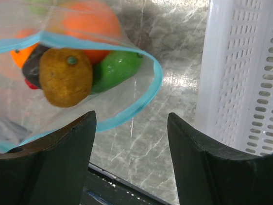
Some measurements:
1. How much more forward travel do the fingers need to be level with the perforated white basket near (250, 64)?
[A] 3.7 centimetres
[B] 6.9 centimetres
B
2. How far to the side of the end effector does the perforated white basket near (250, 64) lie?
[A] left: 12.3 centimetres
[B] right: 12.3 centimetres
B
